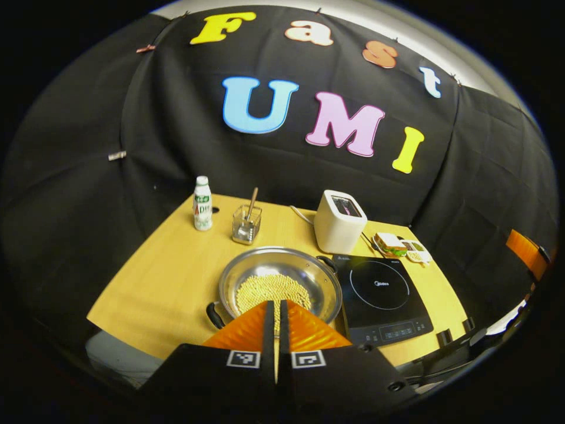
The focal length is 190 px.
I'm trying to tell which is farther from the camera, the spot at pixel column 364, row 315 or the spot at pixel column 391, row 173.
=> The spot at pixel column 391, row 173.
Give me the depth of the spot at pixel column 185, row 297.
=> 35.6 cm.
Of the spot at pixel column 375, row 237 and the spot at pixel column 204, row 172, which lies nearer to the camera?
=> The spot at pixel column 375, row 237.
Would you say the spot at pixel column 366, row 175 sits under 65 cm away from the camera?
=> No.
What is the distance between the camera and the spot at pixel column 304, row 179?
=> 91.1 cm.
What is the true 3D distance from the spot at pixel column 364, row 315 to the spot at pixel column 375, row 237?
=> 43.5 cm.
